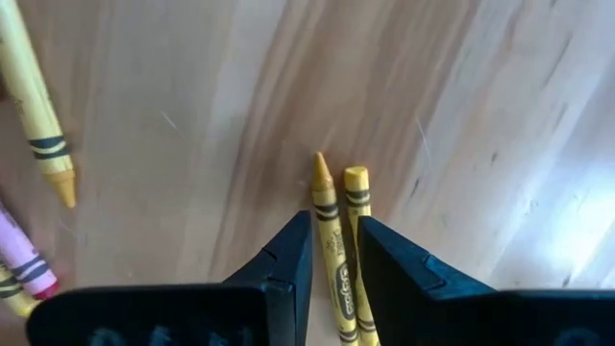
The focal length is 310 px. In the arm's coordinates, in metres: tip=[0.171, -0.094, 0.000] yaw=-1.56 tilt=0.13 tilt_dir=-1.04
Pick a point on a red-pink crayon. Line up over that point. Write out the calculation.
Red-pink crayon: pixel (26, 263)
Spot straight below the gripper: (338, 216)
Error right in the image ≈ -0.110 m
Error up in the image ≈ -0.013 m
Image right, in the arm's axes = (cos(yaw), sin(yaw)) = (cos(-1.56), sin(-1.56)) = (0.011, -1.000)
Image up, in the arm's axes = (-sin(yaw), cos(yaw)) = (1.000, 0.011)
Move = error right × image right + error up × image up = -0.110 × (0.011, -1.000) + (-0.013) × (1.000, 0.011) = (-0.014, 0.110) m
Target = tip + move = (0.171, -0.094) + (-0.014, 0.110) = (0.157, 0.016) m
Distance to move = √((-0.014)² + 0.110²) = 0.111 m
Already lined up (within 0.02 m)? 0.111 ≥ 0.02, so no
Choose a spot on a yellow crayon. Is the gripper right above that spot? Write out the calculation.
Yellow crayon: pixel (24, 81)
Spot straight below the gripper: (338, 216)
Error right in the image ≈ -0.094 m
Error up in the image ≈ 0.048 m
Image right, in the arm's axes = (cos(yaw), sin(yaw)) = (cos(-1.56), sin(-1.56)) = (0.011, -1.000)
Image up, in the arm's axes = (-sin(yaw), cos(yaw)) = (1.000, 0.011)
Move = error right × image right + error up × image up = -0.094 × (0.011, -1.000) + 0.048 × (1.000, 0.011) = (0.047, 0.095) m
Target = tip + move = (0.171, -0.094) + (0.047, 0.095) = (0.218, 0.001) m
Distance to move = √(0.047² + 0.095²) = 0.106 m
Lined up (within 0.02 m)? 0.106 ≥ 0.02, so no
